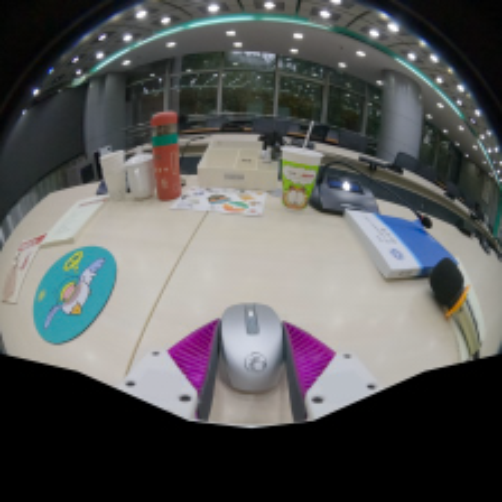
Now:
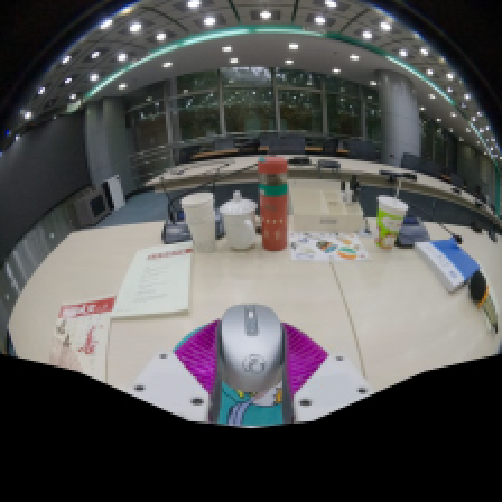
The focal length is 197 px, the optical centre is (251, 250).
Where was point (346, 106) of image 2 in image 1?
[351, 102]
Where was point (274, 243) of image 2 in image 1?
[162, 192]
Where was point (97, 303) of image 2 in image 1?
[38, 238]
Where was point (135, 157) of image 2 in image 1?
[131, 130]
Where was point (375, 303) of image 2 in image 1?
[224, 257]
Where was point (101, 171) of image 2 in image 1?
[95, 141]
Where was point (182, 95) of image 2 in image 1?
[185, 73]
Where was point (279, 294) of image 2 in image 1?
[134, 232]
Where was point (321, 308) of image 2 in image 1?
[157, 248]
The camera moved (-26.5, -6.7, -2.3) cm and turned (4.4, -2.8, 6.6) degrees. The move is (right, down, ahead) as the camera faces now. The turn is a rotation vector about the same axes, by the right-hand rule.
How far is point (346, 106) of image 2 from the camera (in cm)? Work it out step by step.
In image 1: (351, 102)
Lens distortion: too large to triangulate
Depth by eye ~ 377.4 cm
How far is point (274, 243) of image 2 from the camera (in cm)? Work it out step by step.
In image 1: (162, 192)
Lens distortion: too large to triangulate
Depth by eye ~ 47.5 cm
